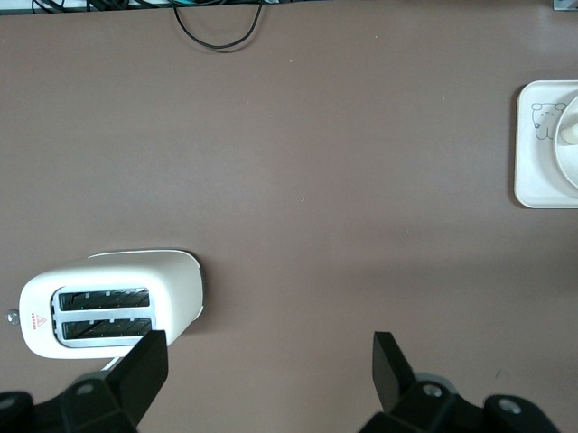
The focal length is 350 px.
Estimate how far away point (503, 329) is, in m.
0.633
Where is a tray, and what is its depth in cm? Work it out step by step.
Location: (540, 185)
Opposite edges: (546, 80), (546, 207)
Apparent size = 207 − 80 = 127 px
Actual size ≈ 22.2 cm
Distance = focal length × actual size ÷ apparent size = 350 × 22.2 ÷ 127 = 61.2 cm
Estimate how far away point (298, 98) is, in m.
0.620
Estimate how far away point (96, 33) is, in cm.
62.0
